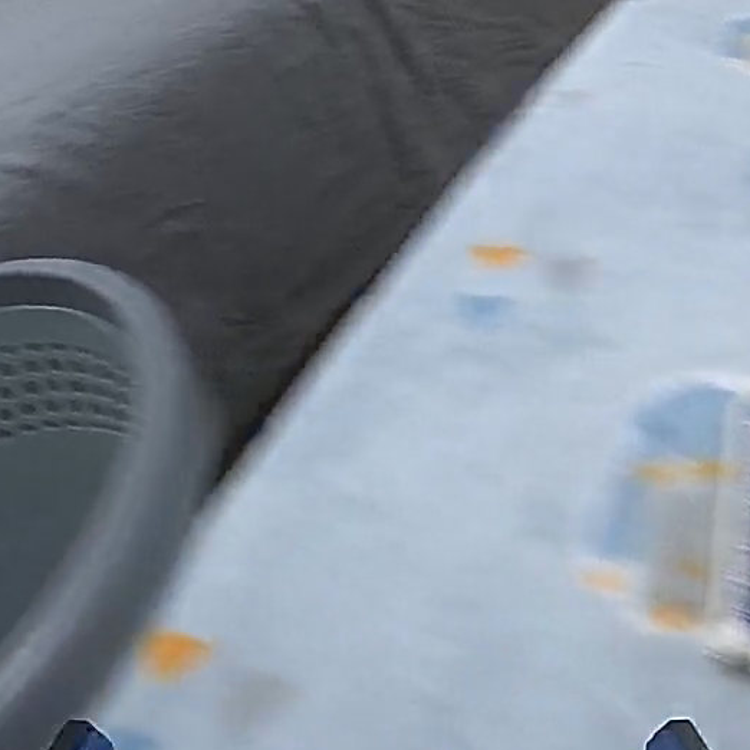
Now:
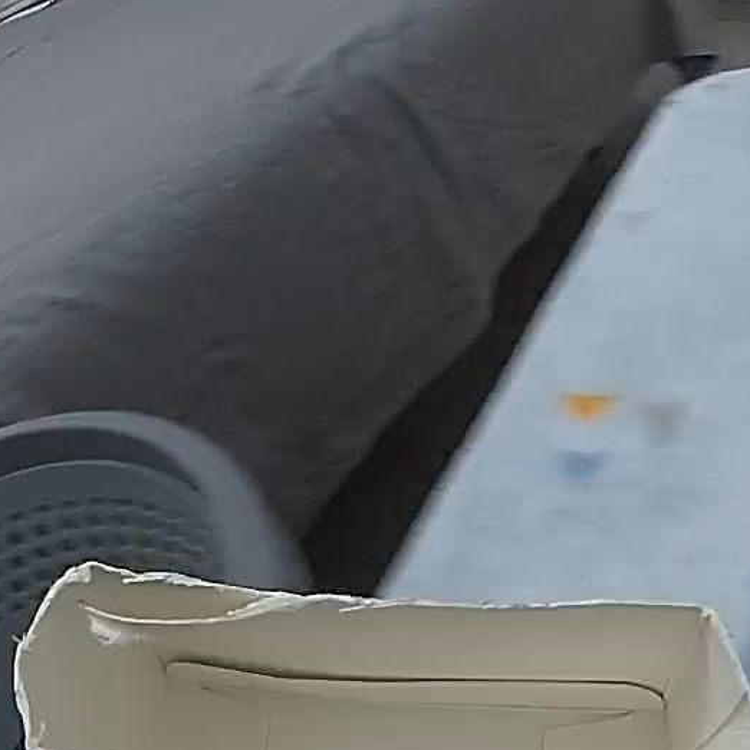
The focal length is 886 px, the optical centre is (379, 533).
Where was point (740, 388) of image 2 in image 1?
[650, 248]
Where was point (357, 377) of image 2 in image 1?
[311, 256]
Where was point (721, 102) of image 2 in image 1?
[678, 0]
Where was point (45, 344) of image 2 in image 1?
[1, 208]
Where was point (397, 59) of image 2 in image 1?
out of view
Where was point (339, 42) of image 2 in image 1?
out of view
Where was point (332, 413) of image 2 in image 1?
[285, 290]
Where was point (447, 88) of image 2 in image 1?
out of view
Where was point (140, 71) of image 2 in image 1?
out of view
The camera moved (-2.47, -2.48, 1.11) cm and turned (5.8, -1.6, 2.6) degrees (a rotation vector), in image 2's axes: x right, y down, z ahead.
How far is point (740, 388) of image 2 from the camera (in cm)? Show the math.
Same point in image 1: (650, 248)
Lens distortion: too large to triangulate
Depth: about 28.1 cm
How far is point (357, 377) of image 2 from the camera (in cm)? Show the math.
Same point in image 1: (311, 256)
Lens distortion: too large to triangulate
Depth: about 66.2 cm
